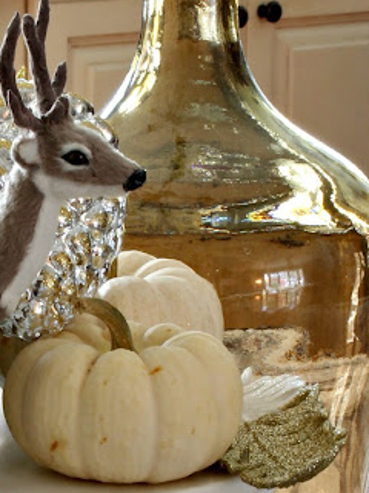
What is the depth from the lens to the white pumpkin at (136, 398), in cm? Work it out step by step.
Opposite edges: (2, 398), (242, 398)
Real size across the line of sight ≈ 10.2 cm
Size in pixels = 242 - 2 = 240 px
Focal length ≈ 3130 px
Depth = focal length × real size / size in pixels = 3130 × 10.2 / 240 = 133.0 cm
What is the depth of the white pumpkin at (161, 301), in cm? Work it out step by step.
Opposite edges: (99, 290), (223, 320)
Real size across the line of sight ≈ 5.9 cm
Size in pixels = √((223 - 99)² + (320 - 290)²) = 128 px
Depth = focal length × real size / size in pixels = 3130 × 5.9 / 128 = 144.3 cm
